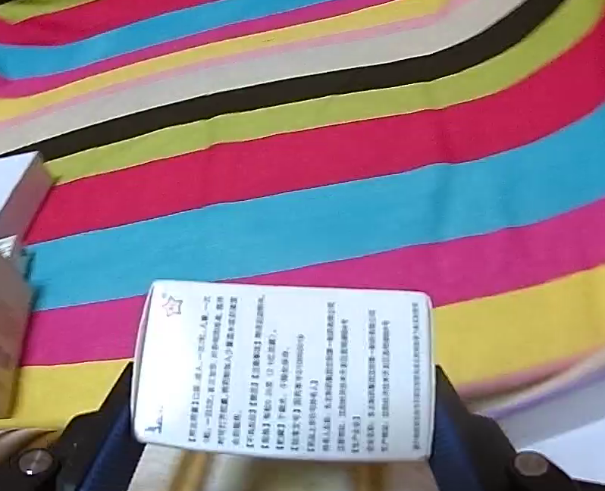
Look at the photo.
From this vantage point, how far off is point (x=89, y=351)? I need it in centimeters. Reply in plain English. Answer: The camera is separated from point (x=89, y=351) by 24.7 centimeters.
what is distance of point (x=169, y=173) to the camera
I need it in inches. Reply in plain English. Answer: The range from the camera to point (x=169, y=173) is 13.4 inches.
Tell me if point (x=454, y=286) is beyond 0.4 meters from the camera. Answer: no
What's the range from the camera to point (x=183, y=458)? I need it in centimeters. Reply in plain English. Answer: From the viewpoint of this photo, point (x=183, y=458) is 16.2 centimeters away.
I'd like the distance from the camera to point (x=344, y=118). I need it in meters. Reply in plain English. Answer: Measured from the camera, point (x=344, y=118) is 0.353 meters away.
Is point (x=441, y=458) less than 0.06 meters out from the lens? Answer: no
